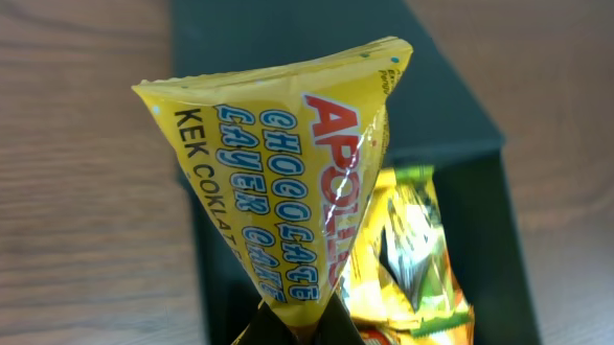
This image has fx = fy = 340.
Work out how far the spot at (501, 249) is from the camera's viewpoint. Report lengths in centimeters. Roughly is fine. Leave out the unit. 23
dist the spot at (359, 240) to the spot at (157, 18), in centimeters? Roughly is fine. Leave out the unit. 22
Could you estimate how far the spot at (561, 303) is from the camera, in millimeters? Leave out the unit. 307
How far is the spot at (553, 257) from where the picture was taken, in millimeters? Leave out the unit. 313
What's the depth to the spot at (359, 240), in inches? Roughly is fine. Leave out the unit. 9
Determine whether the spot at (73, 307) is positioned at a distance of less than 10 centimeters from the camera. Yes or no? No
